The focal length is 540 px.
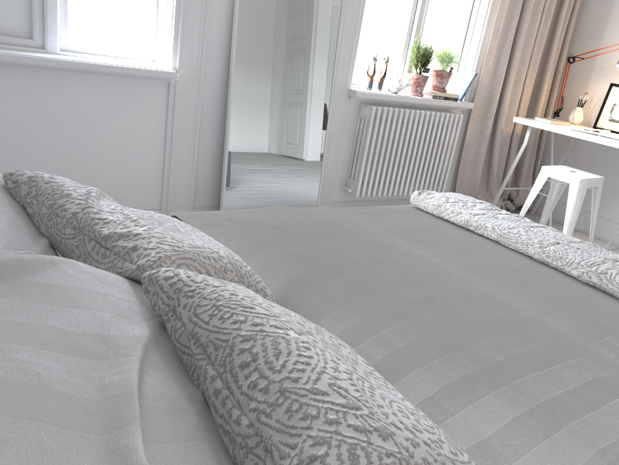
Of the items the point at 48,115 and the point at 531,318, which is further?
the point at 48,115

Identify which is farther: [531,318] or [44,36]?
[44,36]

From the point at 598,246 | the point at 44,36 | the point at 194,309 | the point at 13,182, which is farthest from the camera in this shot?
the point at 44,36

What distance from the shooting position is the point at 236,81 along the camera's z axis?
287 centimetres

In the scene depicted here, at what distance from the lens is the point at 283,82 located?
3028mm

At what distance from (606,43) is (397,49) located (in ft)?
5.37

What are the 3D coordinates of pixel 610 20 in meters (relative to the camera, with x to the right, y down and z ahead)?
(2.20, -1.53, 3.91)

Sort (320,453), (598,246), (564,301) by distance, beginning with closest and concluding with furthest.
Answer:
(320,453), (564,301), (598,246)

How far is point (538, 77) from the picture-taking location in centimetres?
412

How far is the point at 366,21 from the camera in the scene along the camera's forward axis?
3.39 metres

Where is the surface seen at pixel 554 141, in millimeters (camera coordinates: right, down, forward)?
(1976, -715, 4333)

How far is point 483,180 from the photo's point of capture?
13.8 feet

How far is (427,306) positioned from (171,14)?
2199 millimetres

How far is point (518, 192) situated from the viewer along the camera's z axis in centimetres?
431

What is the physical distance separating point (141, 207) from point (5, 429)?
8.41ft

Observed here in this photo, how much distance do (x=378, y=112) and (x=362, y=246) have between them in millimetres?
2215

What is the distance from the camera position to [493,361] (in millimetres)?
917

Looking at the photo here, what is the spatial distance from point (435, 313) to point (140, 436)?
658 millimetres

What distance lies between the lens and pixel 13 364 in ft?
1.77

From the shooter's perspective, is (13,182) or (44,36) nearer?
(13,182)

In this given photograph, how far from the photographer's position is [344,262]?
48.1 inches

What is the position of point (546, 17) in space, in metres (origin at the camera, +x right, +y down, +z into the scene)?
(1.74, -1.56, 3.92)

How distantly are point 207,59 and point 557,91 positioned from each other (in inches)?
115
